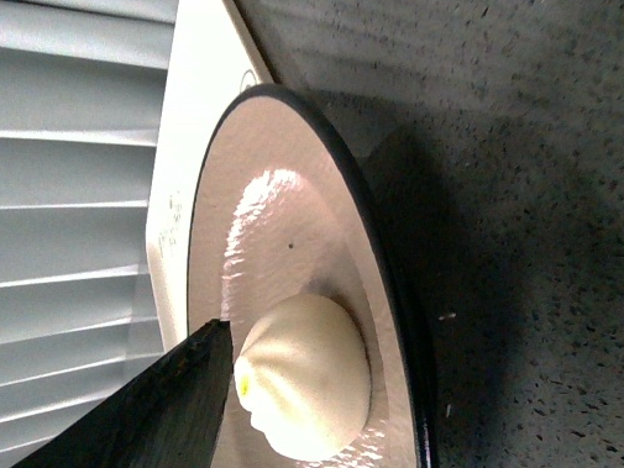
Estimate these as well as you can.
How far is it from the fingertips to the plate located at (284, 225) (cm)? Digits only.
13.1
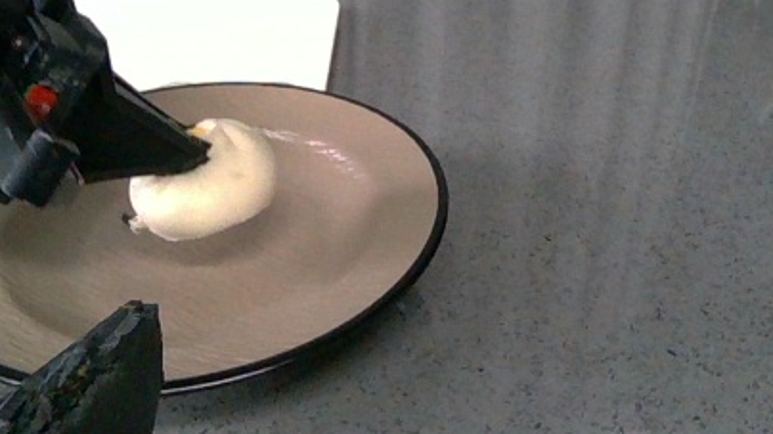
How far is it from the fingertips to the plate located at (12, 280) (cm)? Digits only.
26.1
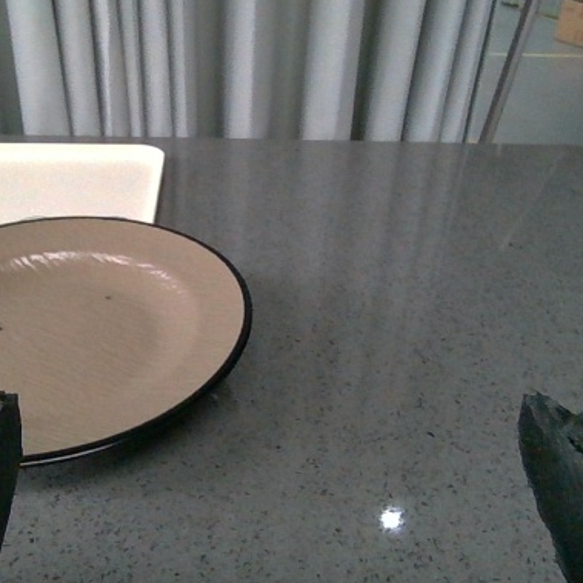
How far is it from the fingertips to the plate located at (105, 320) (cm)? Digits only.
27.9
